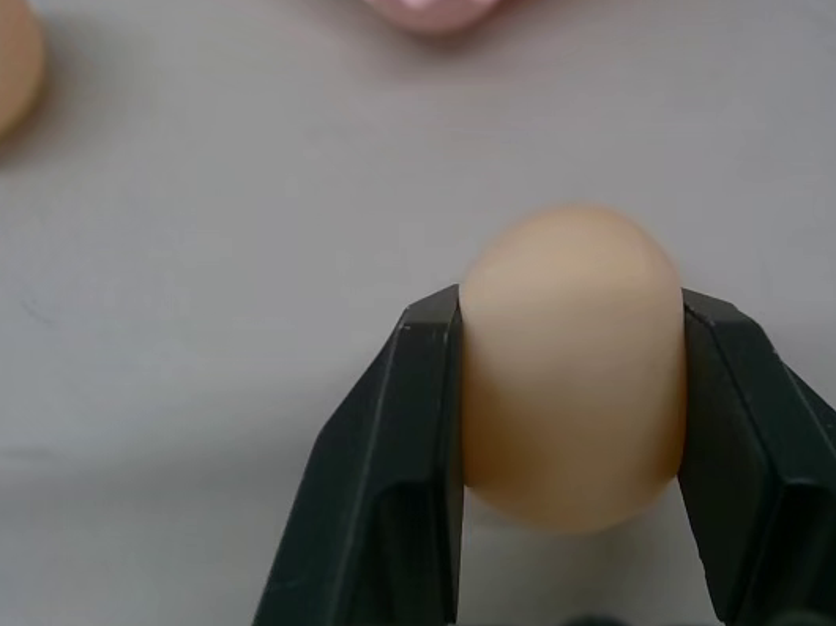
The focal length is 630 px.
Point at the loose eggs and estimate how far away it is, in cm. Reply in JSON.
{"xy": [571, 365], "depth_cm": 7.8}
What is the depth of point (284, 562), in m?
0.059
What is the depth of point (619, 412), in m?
0.079
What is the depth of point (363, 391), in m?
0.071
